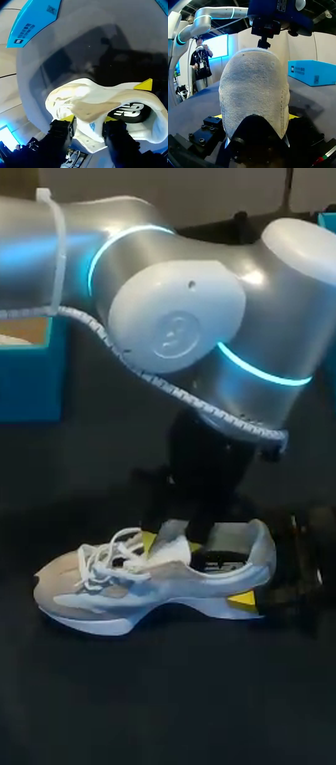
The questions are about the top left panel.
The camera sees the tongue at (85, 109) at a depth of 3 in.
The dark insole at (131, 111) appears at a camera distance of 5 in.
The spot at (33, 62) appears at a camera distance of 11 in.
